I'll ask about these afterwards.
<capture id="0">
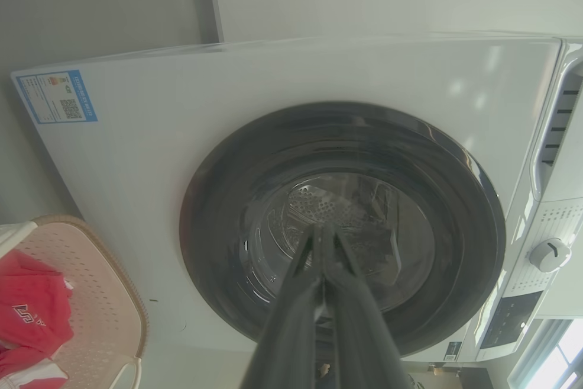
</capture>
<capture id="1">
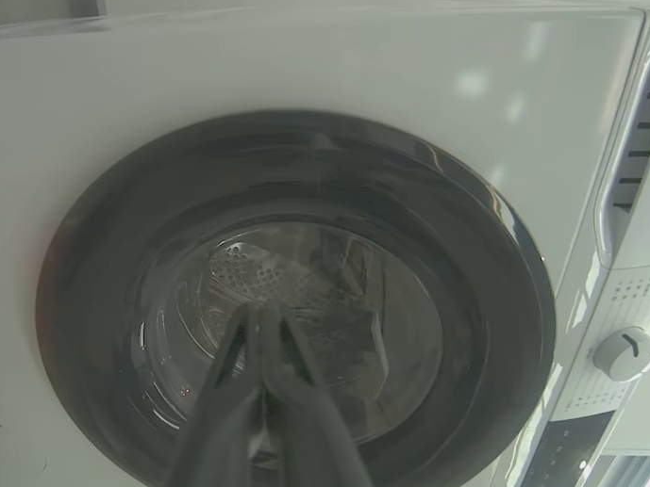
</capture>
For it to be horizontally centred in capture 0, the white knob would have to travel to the left.
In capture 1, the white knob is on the right.
